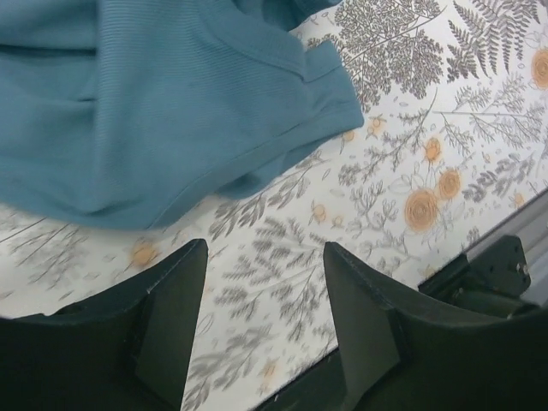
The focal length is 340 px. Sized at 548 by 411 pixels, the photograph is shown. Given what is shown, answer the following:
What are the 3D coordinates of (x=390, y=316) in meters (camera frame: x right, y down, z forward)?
(0.026, 0.023, 0.072)

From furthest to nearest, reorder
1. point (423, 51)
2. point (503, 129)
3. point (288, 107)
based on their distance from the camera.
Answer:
1. point (503, 129)
2. point (423, 51)
3. point (288, 107)

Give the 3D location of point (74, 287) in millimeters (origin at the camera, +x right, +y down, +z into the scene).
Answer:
(-122, 50, 210)

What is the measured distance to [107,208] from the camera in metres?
0.19

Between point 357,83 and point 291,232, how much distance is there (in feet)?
0.43

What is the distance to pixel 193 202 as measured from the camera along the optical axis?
203 mm

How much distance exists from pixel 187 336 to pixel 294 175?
0.16 meters

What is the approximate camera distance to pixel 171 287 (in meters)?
0.10

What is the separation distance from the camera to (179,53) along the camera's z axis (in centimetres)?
17.7

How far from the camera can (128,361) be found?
0.07 metres

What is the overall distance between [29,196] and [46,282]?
0.07 metres

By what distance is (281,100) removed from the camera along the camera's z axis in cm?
20.4

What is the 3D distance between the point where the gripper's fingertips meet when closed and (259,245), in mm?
104

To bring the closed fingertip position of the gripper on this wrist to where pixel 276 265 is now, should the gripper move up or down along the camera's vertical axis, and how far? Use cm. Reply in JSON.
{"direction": "down", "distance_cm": 2.6}

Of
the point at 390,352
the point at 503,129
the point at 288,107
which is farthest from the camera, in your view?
the point at 503,129

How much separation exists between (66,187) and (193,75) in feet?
0.30

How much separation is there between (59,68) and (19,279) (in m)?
0.13

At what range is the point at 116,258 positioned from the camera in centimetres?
21.8

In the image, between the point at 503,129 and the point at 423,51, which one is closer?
the point at 423,51

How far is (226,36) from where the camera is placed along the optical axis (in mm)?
179

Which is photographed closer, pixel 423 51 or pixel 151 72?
pixel 151 72

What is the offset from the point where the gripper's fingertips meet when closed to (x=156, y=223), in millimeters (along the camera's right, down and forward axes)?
(-65, -9, 51)

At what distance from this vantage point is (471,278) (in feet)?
1.08

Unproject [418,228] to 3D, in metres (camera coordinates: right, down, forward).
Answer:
(0.139, 0.018, 0.308)

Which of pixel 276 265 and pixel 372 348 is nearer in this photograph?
pixel 372 348

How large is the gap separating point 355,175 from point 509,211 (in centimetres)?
20.2

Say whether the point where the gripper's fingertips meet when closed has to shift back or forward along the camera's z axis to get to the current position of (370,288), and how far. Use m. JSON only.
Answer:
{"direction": "back", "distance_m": 0.059}
